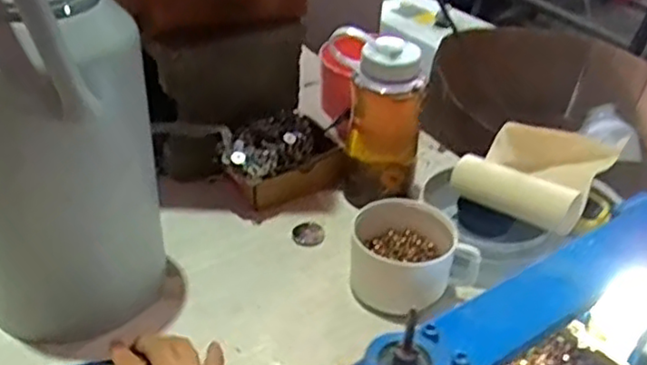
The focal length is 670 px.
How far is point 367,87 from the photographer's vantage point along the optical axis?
2.510 ft

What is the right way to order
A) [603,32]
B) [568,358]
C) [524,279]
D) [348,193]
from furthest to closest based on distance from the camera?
[603,32] > [348,193] > [568,358] > [524,279]

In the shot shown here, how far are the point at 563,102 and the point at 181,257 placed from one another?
1.241 metres

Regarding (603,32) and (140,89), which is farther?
(603,32)

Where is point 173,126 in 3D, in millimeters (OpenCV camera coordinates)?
(-184, -69, 833)

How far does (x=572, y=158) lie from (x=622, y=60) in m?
0.823

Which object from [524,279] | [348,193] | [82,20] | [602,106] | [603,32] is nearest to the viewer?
[524,279]

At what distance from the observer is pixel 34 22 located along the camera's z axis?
459mm

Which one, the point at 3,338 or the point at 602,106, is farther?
the point at 602,106

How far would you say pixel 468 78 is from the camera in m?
1.806

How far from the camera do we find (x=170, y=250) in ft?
2.461

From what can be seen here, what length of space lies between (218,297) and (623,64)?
1.187 m

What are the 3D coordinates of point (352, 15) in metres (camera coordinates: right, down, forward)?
(0.072, -0.410, 1.631)

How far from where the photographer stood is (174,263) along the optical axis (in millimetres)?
743

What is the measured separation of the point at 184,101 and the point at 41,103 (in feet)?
1.052

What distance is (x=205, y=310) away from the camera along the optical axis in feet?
2.266

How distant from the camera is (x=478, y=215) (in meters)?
0.791

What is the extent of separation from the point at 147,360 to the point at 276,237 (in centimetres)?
24.3

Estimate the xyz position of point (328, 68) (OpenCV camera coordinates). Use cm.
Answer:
(0.7, -16.3, 95.3)

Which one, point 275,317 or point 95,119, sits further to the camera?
point 275,317

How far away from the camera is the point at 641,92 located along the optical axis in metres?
1.530

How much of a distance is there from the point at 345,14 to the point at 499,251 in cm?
104.6

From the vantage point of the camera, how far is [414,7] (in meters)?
1.984
